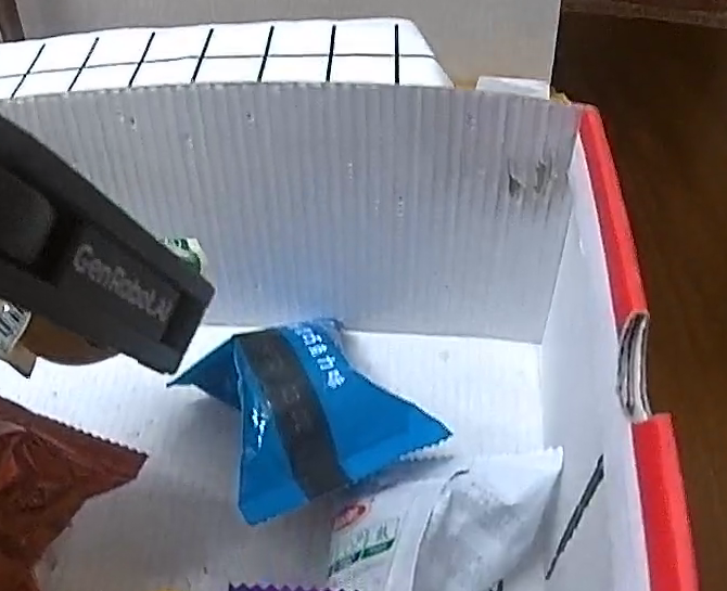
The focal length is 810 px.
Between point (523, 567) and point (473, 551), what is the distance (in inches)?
1.28

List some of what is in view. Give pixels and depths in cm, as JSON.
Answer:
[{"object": "blue packet", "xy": [303, 420], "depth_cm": 22.7}, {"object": "white packet", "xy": [444, 541], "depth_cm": 20.2}]

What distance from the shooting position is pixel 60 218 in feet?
0.400

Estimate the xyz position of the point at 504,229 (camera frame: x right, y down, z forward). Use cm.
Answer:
(4.6, -2.2, 26.2)

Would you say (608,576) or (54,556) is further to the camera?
(54,556)

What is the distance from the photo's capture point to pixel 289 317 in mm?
297

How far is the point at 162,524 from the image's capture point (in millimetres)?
245

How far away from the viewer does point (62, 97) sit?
23.7 centimetres

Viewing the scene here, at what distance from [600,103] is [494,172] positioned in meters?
1.675

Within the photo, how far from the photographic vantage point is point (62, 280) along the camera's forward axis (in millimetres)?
123

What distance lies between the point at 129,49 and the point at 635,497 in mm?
422

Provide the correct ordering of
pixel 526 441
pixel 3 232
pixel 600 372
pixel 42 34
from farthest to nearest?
pixel 42 34 > pixel 526 441 > pixel 600 372 > pixel 3 232

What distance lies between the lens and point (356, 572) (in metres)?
0.198

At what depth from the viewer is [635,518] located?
145 millimetres

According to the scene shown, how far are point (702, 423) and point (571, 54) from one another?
3.701ft

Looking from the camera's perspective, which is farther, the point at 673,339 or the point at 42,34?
the point at 673,339

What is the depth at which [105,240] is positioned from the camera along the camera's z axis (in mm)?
128

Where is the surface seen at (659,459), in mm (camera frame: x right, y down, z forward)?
(57, 29, 145)
